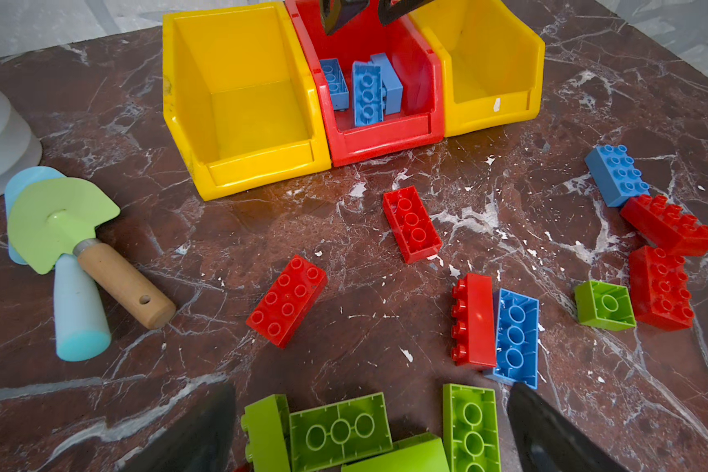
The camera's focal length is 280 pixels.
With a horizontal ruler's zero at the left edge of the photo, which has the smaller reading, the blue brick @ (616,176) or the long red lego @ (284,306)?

The long red lego.

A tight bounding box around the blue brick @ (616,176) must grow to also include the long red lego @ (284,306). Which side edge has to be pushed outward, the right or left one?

Left.

